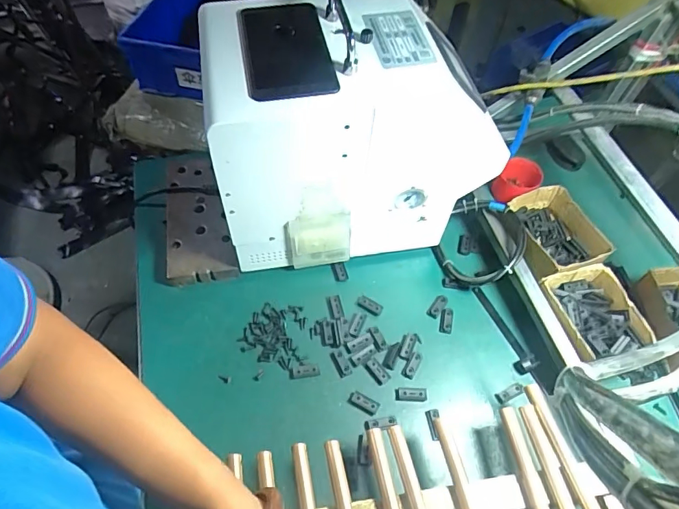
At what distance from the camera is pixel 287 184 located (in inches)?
21.03

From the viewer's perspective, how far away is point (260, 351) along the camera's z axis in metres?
0.61

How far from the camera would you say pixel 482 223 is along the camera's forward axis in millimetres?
708

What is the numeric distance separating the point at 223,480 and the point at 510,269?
0.46 m

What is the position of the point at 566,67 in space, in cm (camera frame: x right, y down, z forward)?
(34.1, -28.1, 72.0)

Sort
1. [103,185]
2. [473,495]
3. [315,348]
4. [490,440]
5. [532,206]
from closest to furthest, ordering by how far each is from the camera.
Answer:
[473,495], [490,440], [315,348], [532,206], [103,185]

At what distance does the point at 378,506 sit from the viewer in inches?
18.68

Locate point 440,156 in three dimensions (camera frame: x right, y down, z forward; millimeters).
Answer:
(124, -121, 576)

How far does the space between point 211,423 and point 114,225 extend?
1.48 metres

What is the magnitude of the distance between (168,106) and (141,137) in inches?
4.49

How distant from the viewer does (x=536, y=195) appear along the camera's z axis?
740 millimetres

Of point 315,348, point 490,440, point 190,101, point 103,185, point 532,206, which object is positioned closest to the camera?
point 490,440

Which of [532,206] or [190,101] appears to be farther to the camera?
[190,101]

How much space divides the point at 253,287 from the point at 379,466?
1.014 ft

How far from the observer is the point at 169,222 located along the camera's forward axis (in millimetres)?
704

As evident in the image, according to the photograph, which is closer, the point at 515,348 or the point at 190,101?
the point at 515,348

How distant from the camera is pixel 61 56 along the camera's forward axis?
2.29 meters

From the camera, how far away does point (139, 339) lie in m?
0.61

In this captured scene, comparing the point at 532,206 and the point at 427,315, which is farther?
the point at 532,206

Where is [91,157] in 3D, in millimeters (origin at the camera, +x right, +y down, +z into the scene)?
(-1119, -439, 2006)

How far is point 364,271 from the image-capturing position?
690 mm

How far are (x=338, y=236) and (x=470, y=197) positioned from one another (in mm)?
215

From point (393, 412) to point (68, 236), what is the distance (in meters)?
1.70
